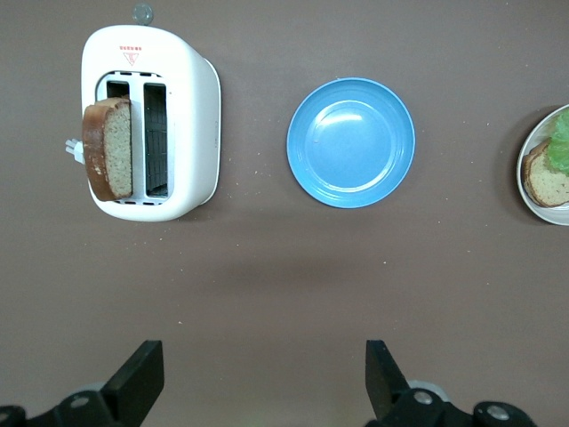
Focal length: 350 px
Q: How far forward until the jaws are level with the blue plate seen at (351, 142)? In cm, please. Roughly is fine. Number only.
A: 40
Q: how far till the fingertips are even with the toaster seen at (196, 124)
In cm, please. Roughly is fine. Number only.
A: 25
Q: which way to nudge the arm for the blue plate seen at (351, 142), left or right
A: right
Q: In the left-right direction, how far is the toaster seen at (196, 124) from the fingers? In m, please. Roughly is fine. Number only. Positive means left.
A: 0.10
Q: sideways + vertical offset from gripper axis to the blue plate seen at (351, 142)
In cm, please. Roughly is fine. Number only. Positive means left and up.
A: -11, 15
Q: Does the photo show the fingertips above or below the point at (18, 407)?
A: above
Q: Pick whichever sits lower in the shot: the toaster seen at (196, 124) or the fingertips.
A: the fingertips
